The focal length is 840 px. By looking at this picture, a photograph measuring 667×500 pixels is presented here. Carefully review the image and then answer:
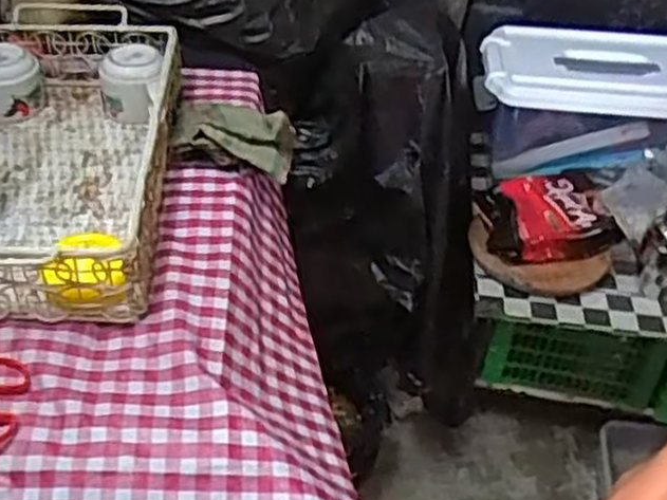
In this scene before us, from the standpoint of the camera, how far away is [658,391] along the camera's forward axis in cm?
145.8

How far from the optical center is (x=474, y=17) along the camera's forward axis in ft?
5.076

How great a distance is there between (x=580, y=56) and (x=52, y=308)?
1062mm

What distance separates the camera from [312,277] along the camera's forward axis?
1.275m

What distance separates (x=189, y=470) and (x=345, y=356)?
2.589ft

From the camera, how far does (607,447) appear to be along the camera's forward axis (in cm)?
148.9

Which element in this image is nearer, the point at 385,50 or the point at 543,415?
the point at 385,50

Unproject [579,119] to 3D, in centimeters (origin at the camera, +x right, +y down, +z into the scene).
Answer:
(38.1, -20.3, 134.5)

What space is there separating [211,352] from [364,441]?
63.3 centimetres

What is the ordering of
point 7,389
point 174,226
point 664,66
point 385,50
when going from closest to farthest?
point 7,389, point 174,226, point 385,50, point 664,66

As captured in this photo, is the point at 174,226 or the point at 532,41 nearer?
the point at 174,226

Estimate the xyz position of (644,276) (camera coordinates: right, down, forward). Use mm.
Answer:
(447, 38, 1266)

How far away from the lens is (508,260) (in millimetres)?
1285

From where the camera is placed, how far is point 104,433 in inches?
24.10

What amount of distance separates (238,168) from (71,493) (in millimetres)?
377

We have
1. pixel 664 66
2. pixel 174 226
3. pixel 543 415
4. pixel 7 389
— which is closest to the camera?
pixel 7 389

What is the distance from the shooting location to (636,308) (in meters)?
1.259

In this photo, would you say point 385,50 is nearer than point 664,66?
Yes

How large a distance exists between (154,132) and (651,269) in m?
0.806

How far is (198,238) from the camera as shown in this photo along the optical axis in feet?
2.552

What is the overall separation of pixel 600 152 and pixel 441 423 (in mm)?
549

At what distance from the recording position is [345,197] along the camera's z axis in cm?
115.6

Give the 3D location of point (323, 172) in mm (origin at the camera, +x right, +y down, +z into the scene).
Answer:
(-13, -102, 1115)
